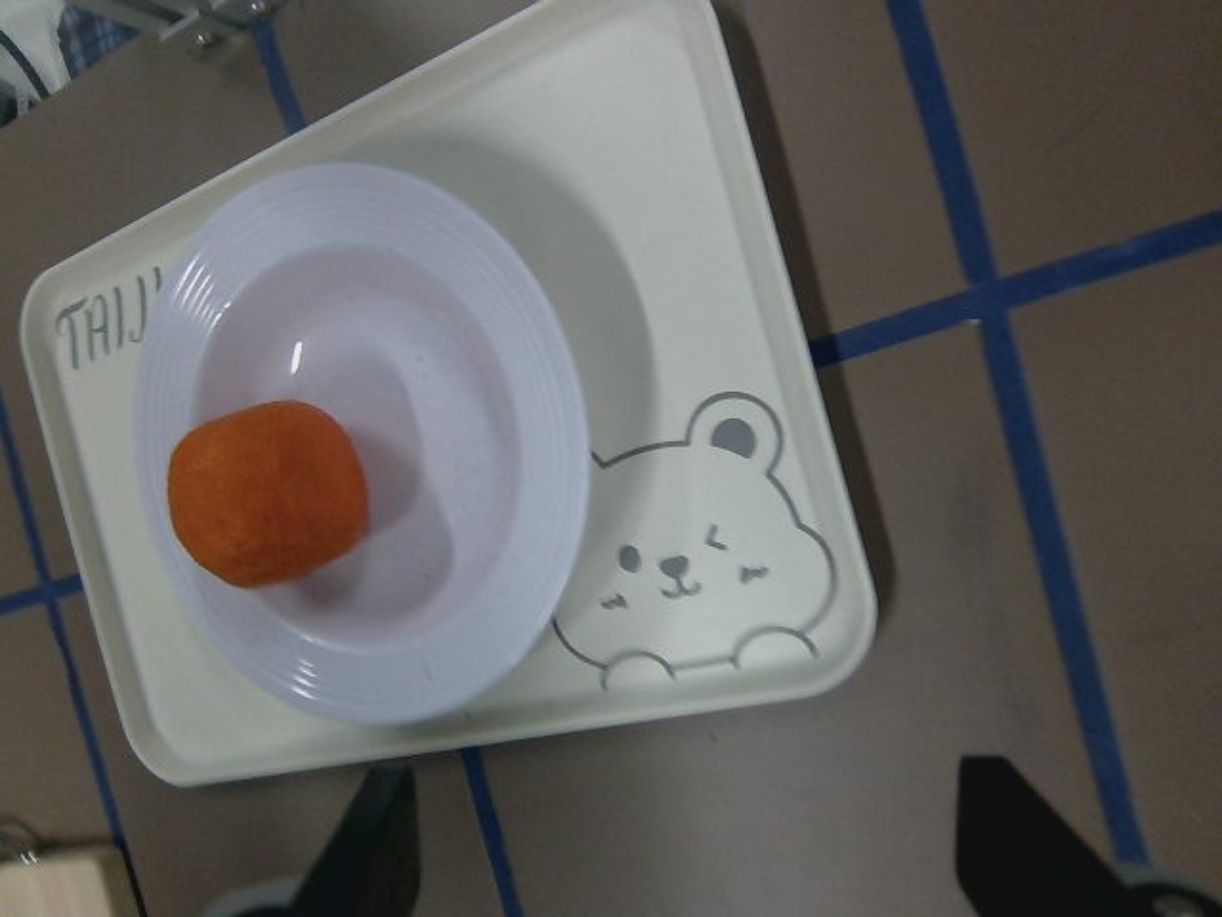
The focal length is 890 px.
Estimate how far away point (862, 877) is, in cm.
32.1
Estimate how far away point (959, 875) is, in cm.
14.5
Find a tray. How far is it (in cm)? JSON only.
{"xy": [583, 123], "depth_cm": 32.6}
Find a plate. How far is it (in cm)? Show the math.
Position in the image: (346, 287)
Endpoints: (362, 165), (362, 721)
Apparent size = 721 − 165 = 556 px
True size ≈ 23.2 cm
Depth = focal length × true size ÷ apparent size = 890 × 23.2 ÷ 556 = 37.1 cm
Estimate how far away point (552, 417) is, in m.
0.34
